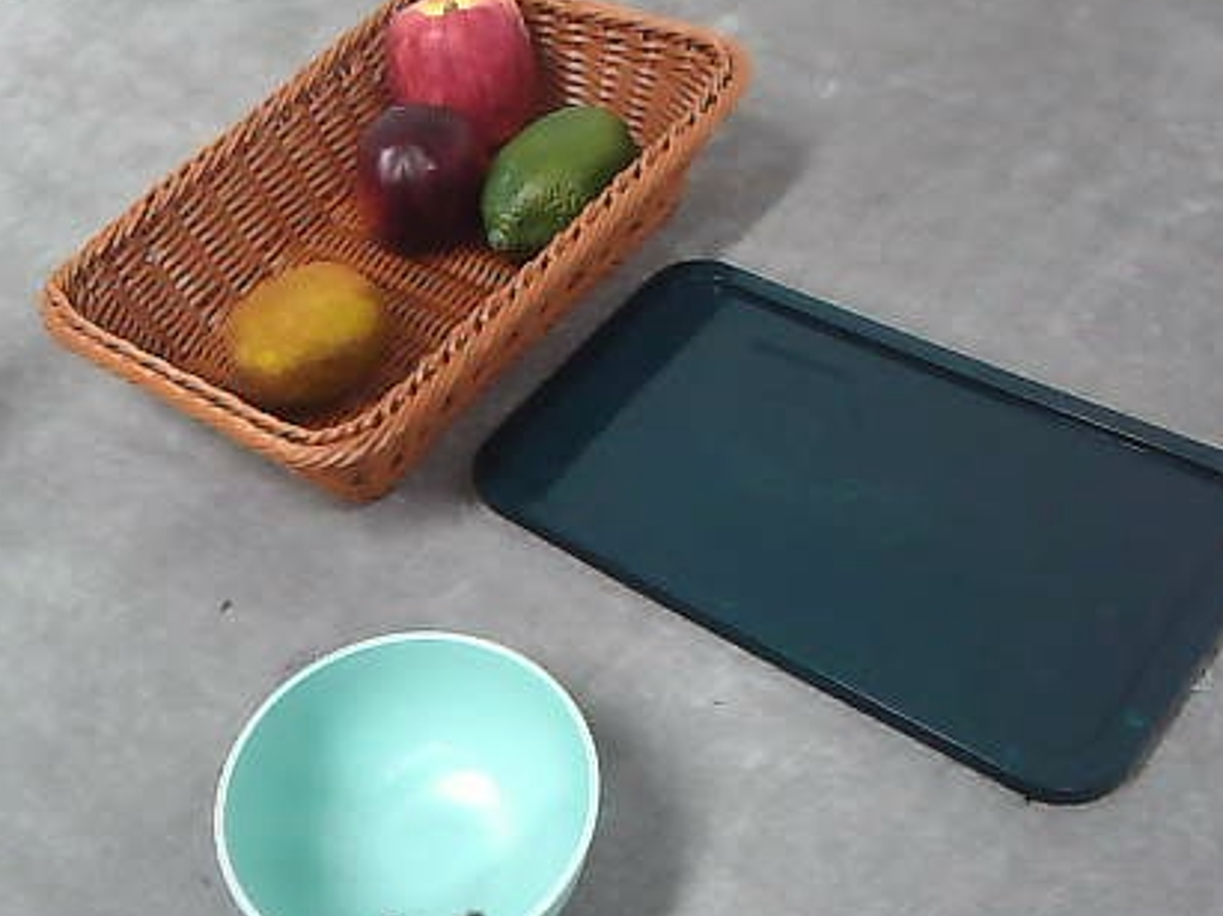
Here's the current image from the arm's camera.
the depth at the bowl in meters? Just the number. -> 0.464
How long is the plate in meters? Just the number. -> 0.269
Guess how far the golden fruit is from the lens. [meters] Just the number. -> 0.541
